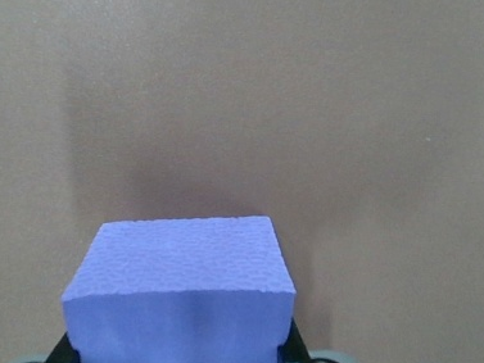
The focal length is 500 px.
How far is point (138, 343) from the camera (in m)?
0.12
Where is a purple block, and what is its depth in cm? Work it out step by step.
Position in the image: (177, 307)
Opposite edges: (68, 332), (286, 332)
Span in the image = 286 - 68 = 218 px
Actual span ~ 5.3 cm
Distance = focal length * actual span / span in the image = 500 * 5.3 / 218 = 12.2 cm
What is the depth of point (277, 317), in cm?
12.0
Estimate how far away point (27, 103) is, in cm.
17.3
